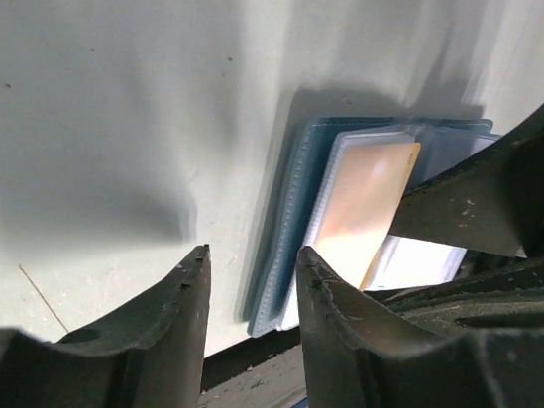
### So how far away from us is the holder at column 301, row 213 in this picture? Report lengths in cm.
17.4

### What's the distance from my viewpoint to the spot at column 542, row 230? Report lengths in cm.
20.4

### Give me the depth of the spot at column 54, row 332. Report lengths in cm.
13.3

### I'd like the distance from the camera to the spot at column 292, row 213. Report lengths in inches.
6.8

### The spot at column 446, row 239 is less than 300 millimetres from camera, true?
yes

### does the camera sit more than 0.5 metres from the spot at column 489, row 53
no

